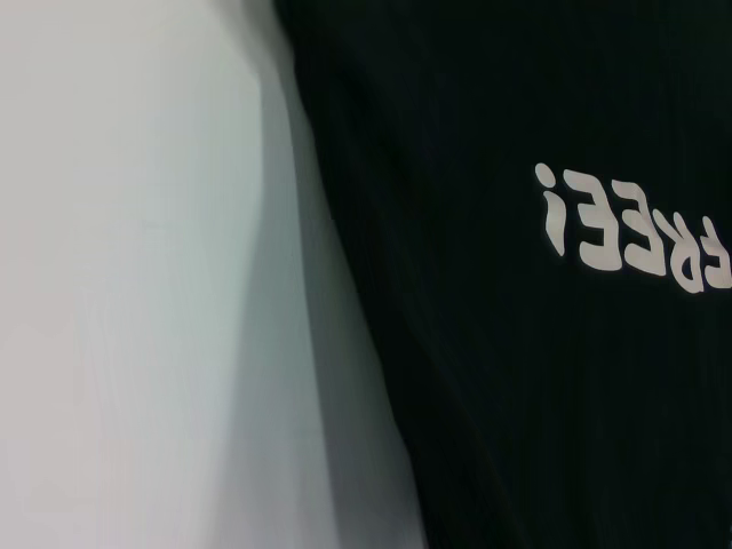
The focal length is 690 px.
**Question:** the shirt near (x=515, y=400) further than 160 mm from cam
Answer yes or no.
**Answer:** Yes.

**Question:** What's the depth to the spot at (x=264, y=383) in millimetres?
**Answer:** Roughly 213 mm.

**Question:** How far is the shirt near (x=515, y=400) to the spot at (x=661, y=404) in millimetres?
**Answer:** Roughly 105 mm.

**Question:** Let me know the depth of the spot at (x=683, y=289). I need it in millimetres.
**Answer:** Roughly 383 mm.

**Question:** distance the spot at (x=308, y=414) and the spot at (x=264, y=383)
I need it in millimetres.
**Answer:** Roughly 18 mm.

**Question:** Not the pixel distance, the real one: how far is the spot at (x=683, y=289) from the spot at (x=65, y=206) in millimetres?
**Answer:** Roughly 321 mm.

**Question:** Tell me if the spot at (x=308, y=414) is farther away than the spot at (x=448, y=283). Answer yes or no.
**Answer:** No.

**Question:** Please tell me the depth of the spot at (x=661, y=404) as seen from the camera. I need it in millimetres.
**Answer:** Roughly 332 mm.

